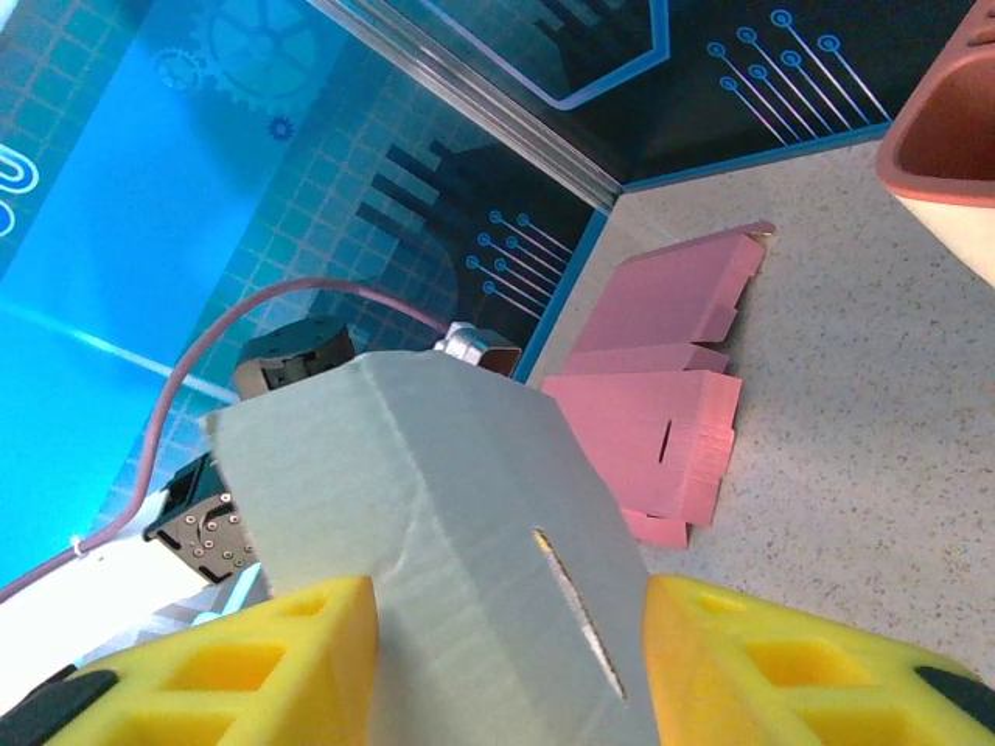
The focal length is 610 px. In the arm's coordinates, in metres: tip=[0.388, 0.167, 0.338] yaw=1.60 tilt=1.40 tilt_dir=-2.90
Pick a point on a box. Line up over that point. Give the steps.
Box: pixel (420, 498)
Going straight down, the gripper lands at: (508, 605)
Error right in the image ≈ -0.005 m
Error up in the image ≈ 0.016 m
Image right, in the arm's axes = (cos(yaw), sin(yaw)) = (cos(1.60), sin(1.60)) = (-0.029, 1.000)
Image up, in the arm's axes = (-sin(yaw), cos(yaw)) = (-1.000, -0.029)
Move = error right · image right + error up · image up = -0.005 · (-0.029, 1.000) + 0.016 · (-1.000, -0.029) = (-0.016, -0.005) m
Goal = tip + move = (0.388, 0.167) + (-0.016, -0.005) = (0.372, 0.162) m
Distance to move = √((-0.016)² + (-0.005)²) = 0.017 m
Lined up before moving (within 0.02 m)? 0.017 < 0.02, so yes
